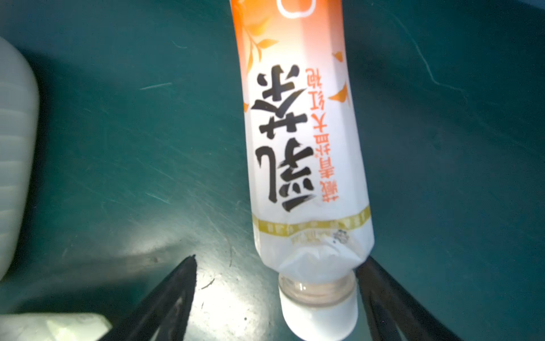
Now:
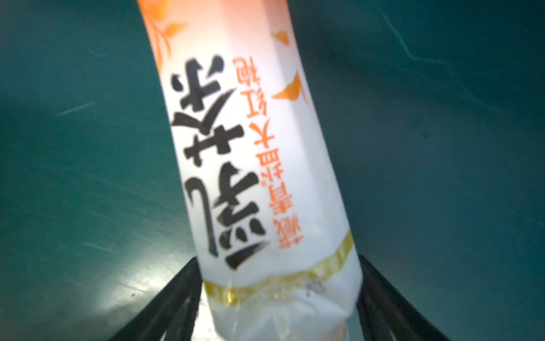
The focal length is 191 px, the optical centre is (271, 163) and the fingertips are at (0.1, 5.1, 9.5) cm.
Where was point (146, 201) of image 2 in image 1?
[201, 167]
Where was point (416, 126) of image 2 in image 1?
[430, 139]
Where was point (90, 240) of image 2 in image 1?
[152, 191]
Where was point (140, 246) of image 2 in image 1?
[192, 202]
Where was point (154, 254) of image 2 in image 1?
[202, 210]
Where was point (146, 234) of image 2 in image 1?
[197, 193]
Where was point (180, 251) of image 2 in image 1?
[223, 211]
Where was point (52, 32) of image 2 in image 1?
[146, 25]
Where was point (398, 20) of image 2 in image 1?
[427, 49]
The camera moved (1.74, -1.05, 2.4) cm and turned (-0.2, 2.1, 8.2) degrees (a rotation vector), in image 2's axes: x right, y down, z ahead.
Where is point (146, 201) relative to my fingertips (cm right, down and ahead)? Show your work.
Match in image 1: (201, 167)
Lens distortion: small
Corrected for the turn = (201, 167) rotated by (0.2, -2.1, -8.2) degrees = (194, 177)
Shift in x = 194 - 146 = 48 px
Pixels from centre = 194 - 271 = -77 px
Depth = (focal length * move right - pixels from centre * move ahead) / shift = (191 * 1.74 - (-77) * 2.4) / 48 = (332.34 - (-184.8)) / 48 = 517.14 / 48 = 10.8 cm
Right of the camera ≈ -7.1 cm
Down from the camera ≈ 2.0 cm
Offset = (right, down, depth) - fingertips = (-7.1, 2.0, 10.8) - (0.1, 5.1, 9.5) = (-7.2, -3.1, 1.3) cm
Between the fingers? no
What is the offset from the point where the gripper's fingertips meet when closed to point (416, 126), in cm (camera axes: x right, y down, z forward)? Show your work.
Match in image 1: (430, 139)
Lens distortion: small
Corrected for the turn = (430, 139) rotated by (0.2, -2.1, -8.2) degrees = (414, 118)
Shift in y = 118 - 126 = -8 px, too small to triangulate
Estimated depth ≈ 10.1 cm
Right of the camera ≈ 7.6 cm
Down from the camera ≈ -1.8 cm
Offset = (right, down, depth) - fingertips = (7.6, -1.8, 10.1) - (0.1, 5.1, 9.5) = (7.5, -6.9, 0.6) cm
Between the fingers? no
